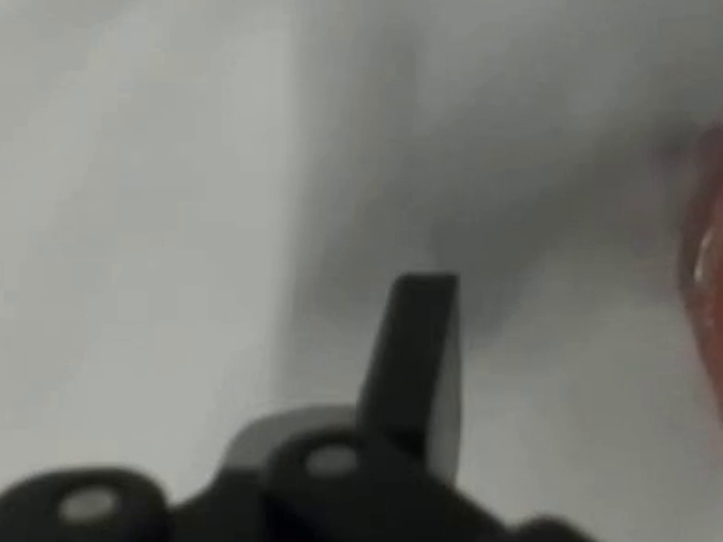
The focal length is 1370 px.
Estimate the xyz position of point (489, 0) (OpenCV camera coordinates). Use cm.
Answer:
(1.5, -3.3, 16.4)

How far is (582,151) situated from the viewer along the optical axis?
17.0 centimetres

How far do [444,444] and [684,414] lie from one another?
0.172 feet

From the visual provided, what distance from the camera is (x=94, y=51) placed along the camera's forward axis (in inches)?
6.80

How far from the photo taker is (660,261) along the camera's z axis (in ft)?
0.570

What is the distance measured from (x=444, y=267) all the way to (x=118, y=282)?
0.042m

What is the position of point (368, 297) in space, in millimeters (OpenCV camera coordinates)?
(1, 3, 180)

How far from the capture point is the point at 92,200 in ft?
0.591

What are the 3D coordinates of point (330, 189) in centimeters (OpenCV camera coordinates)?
(-0.4, -1.1, 17.6)

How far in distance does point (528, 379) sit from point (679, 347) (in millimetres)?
20

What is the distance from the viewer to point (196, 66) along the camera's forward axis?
172mm

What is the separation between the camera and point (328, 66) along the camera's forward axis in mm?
170

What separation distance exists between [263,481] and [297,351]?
0.223 ft

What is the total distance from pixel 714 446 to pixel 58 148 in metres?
0.093

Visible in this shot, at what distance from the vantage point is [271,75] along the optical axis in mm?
171

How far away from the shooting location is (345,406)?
186mm

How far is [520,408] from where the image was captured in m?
0.184
